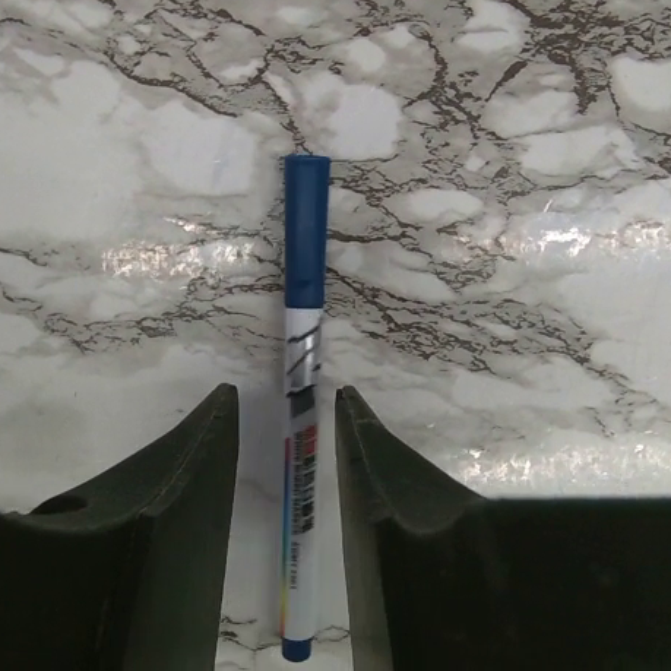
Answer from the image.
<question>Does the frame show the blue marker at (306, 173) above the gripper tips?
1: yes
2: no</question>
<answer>1</answer>
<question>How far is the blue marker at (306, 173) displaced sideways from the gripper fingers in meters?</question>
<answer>right: 0.005m</answer>
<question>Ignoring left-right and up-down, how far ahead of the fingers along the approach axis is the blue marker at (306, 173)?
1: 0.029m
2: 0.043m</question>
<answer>2</answer>
